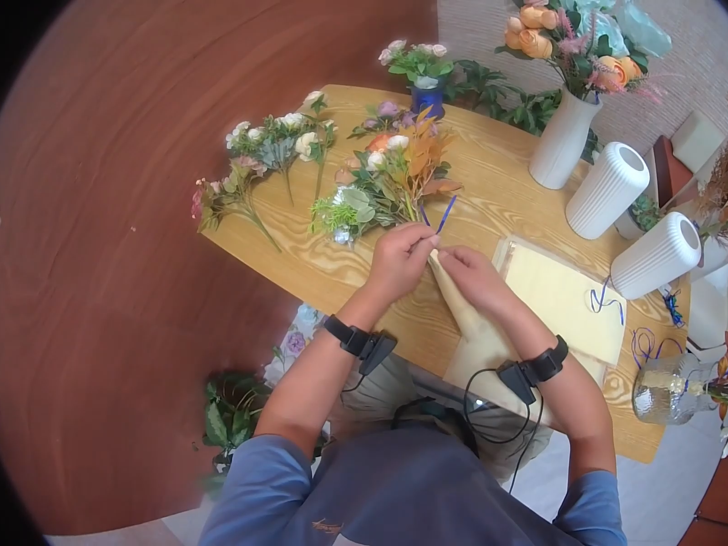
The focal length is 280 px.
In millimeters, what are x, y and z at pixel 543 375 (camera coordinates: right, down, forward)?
(226, 131, 287)

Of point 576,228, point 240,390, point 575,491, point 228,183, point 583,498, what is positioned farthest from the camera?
point 240,390

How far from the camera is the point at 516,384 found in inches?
12.26

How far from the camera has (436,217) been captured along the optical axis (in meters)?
0.50

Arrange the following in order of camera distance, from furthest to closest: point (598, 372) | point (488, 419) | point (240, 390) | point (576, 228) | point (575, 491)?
point (240, 390)
point (488, 419)
point (576, 228)
point (598, 372)
point (575, 491)

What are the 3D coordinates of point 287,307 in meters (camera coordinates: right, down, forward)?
(-0.337, 0.147, 1.195)

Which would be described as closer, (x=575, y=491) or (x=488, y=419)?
(x=575, y=491)

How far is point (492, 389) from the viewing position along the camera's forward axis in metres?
0.37

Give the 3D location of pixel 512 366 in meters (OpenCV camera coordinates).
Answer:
(0.193, 0.123, 0.316)

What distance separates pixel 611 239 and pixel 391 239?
18.68 inches

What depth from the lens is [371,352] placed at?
1.292 feet

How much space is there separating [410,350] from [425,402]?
0.29 m

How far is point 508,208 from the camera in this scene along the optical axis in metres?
0.48

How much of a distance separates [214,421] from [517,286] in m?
1.03

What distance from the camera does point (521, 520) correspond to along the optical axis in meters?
0.18

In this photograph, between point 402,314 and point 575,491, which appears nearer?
point 575,491

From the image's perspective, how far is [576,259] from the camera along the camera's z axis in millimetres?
415

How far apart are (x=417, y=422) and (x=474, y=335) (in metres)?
0.25

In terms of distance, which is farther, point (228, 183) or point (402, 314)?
point (228, 183)

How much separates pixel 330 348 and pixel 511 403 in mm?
291

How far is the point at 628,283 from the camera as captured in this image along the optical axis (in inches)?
13.60

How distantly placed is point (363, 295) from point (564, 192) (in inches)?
18.91

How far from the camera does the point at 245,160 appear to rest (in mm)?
564
